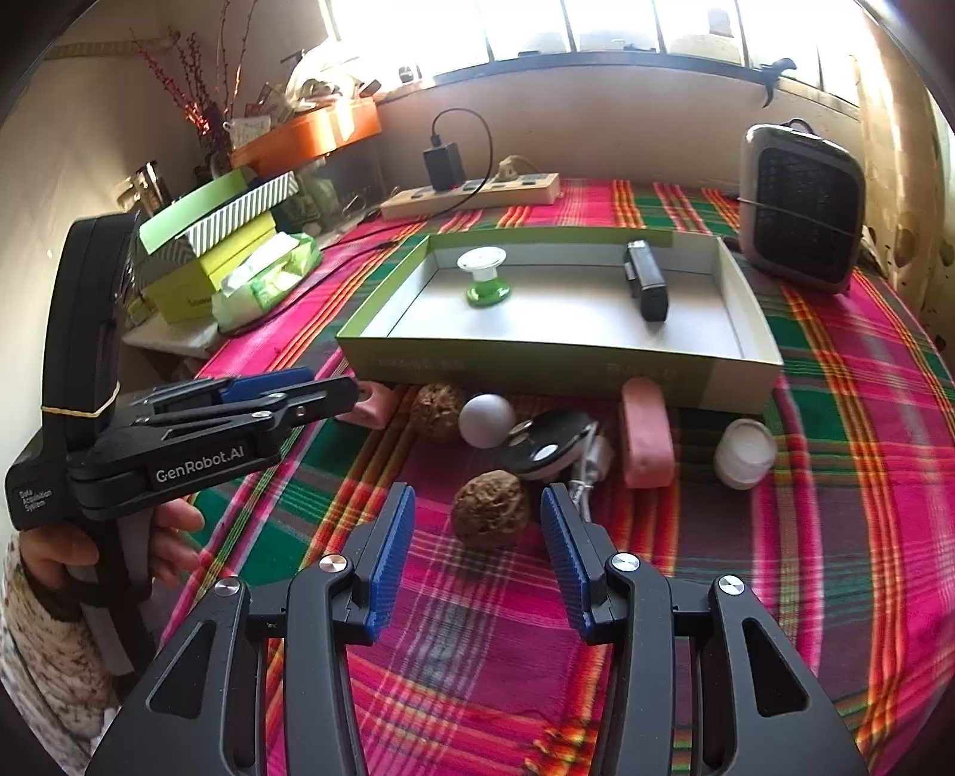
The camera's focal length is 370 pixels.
The brown wrinkled walnut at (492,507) is fixed. To meet it, should the power strip go farther from the camera or closer to the camera? Reply with one of those two words.
closer

As the image shows it, is the power strip left or right of the white lid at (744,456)?
left

To get the white lid over to the power strip, would it have to move closer to the camera or farther from the camera?
farther

In the picture, would the brown wrinkled walnut be moved right or left to get to the white lid?
right

The brown wrinkled walnut won't move. To reach it, does the power strip go up or down in the image?
down

Is the brown wrinkled walnut skinnier than 0.042 m?
yes

